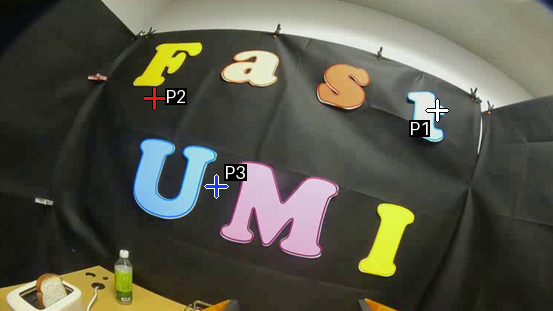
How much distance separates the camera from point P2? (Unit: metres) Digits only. 0.949
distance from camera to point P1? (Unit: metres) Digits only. 0.896
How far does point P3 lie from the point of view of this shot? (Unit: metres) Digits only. 0.826
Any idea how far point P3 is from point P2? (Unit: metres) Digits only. 0.549
